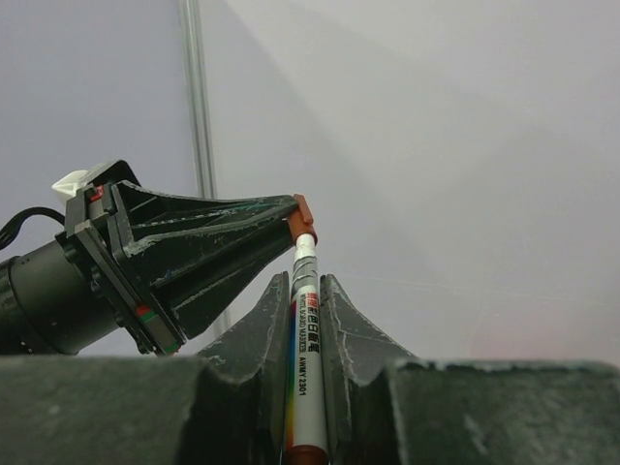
Which is at less depth: point [436, 113] or point [345, 270]?
Answer:
Point [436, 113]
Which is closer: point [107, 241], point [348, 251]?
Answer:
Point [107, 241]
What is the depth value of point [249, 178]? Round it.
Answer:
0.88 metres
What's the depth to the cap near [301, 221]? Round it.
Answer:
0.20 metres
